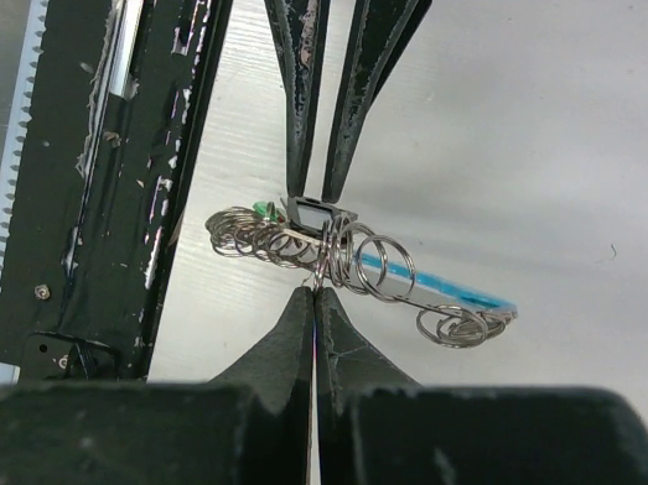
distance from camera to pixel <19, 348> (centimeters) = 36
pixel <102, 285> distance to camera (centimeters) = 36
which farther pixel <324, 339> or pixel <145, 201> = pixel <145, 201>
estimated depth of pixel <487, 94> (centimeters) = 34
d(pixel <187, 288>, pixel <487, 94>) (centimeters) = 26
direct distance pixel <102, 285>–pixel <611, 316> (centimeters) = 37
